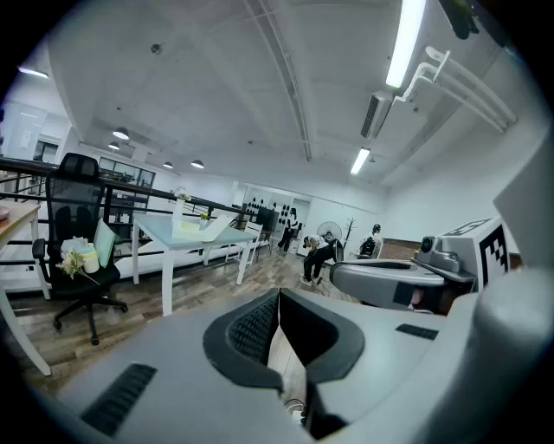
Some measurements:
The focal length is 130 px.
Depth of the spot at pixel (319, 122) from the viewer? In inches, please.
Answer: About 99.6 in from the camera.
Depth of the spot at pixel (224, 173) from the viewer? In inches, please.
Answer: About 195.6 in from the camera.
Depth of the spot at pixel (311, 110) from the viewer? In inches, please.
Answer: About 85.5 in from the camera.
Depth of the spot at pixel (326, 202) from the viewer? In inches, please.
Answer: About 164.6 in from the camera.
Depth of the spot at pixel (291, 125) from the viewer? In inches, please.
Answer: About 115.9 in from the camera.
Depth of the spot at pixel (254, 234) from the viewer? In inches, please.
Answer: About 102.9 in from the camera.
